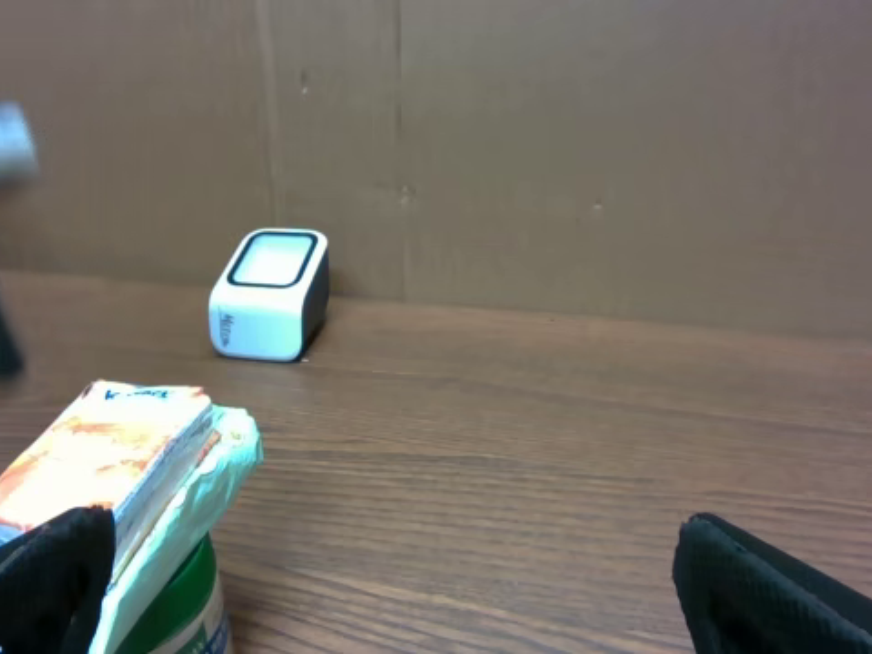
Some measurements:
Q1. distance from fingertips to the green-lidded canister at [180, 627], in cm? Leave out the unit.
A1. 16.1

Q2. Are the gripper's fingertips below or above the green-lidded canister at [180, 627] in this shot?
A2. above

